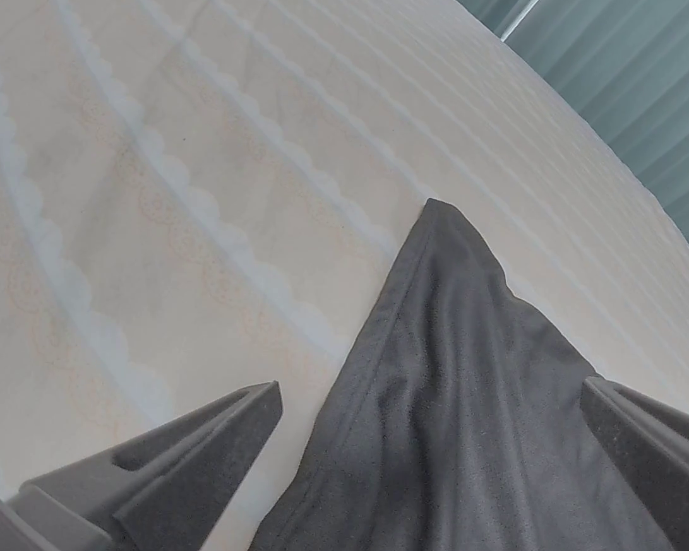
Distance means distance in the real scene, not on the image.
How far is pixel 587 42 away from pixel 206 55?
139.4cm

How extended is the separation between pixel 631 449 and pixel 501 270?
0.200 metres

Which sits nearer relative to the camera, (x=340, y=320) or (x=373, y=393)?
(x=373, y=393)

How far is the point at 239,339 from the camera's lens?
0.520ft

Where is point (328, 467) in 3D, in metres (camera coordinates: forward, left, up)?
(0.136, 0.010, -0.082)

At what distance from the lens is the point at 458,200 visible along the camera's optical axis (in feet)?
0.916

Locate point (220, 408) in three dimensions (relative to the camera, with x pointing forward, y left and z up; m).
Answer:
(0.089, 0.035, -0.036)

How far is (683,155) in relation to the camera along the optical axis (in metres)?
0.829

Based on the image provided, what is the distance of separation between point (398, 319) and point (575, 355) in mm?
172

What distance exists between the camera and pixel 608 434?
0.214 feet

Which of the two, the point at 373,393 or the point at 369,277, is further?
the point at 369,277

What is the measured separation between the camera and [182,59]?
22.4 cm

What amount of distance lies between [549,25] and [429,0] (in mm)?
655

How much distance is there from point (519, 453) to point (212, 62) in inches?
14.11

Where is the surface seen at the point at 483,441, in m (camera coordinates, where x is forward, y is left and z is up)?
(0.161, -0.070, -0.093)

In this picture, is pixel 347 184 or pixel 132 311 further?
pixel 347 184

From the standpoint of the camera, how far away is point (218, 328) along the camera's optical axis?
157 millimetres

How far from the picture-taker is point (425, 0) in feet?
2.144

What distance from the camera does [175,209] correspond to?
0.570ft

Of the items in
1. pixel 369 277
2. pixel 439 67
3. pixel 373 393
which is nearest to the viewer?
pixel 373 393

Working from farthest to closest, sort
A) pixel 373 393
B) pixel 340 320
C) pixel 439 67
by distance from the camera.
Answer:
pixel 439 67, pixel 340 320, pixel 373 393

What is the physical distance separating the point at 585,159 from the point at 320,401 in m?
0.733

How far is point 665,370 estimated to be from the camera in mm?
299
